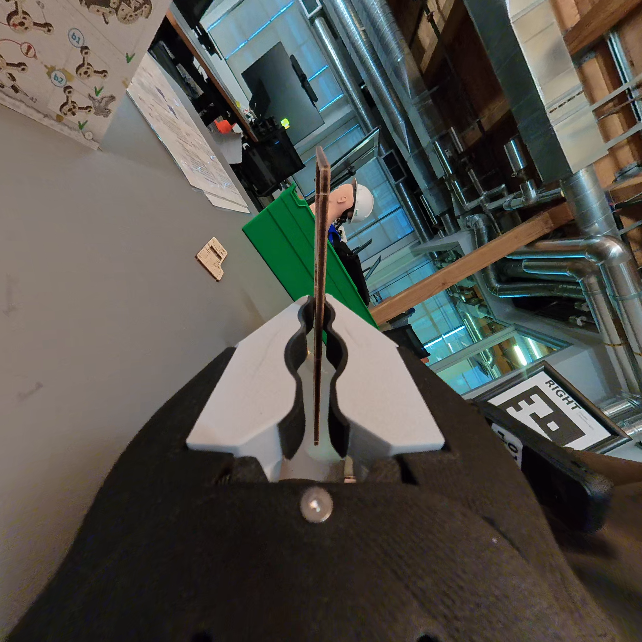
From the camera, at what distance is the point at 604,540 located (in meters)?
0.21

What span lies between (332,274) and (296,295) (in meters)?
0.07

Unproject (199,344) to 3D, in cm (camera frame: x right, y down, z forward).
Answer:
(-8.0, 1.5, 17.6)

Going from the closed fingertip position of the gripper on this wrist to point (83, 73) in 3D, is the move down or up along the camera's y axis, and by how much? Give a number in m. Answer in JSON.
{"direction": "up", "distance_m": 0.127}

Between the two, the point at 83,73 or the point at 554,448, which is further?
the point at 554,448

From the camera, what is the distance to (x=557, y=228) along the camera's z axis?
2.83 meters

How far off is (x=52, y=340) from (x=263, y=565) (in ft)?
0.37

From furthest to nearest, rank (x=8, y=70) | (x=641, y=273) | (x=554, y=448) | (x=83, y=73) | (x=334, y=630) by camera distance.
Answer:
(x=641, y=273) → (x=554, y=448) → (x=83, y=73) → (x=8, y=70) → (x=334, y=630)

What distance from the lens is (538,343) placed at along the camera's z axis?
3601mm

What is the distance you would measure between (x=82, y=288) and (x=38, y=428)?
0.214 ft

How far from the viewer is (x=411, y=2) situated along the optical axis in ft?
11.83

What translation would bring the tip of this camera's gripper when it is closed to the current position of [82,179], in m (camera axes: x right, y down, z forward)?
(-0.141, -0.069, 0.007)

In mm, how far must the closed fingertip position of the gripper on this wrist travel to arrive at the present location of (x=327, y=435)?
195

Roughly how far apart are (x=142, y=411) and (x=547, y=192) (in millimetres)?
3568

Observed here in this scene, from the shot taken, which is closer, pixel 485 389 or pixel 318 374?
pixel 318 374

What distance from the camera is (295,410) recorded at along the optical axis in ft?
0.24

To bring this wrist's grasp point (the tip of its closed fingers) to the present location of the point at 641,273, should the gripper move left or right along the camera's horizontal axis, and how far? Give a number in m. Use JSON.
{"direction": "right", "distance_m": 2.740}

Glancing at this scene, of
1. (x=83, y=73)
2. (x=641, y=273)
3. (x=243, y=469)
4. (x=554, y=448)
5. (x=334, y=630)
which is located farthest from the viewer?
(x=641, y=273)

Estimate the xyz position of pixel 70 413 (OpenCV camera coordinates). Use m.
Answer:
(-0.088, 0.032, 0.094)

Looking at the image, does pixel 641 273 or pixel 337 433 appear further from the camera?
pixel 641 273

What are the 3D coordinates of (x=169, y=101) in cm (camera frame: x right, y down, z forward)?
(-23.1, -33.4, 41.0)

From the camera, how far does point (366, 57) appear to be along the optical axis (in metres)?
4.33

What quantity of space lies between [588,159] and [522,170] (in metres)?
0.50

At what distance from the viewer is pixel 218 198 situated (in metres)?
0.38

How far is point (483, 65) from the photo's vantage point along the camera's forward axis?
10.313 feet

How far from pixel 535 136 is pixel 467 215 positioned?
2.24 metres

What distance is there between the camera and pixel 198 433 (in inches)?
2.61
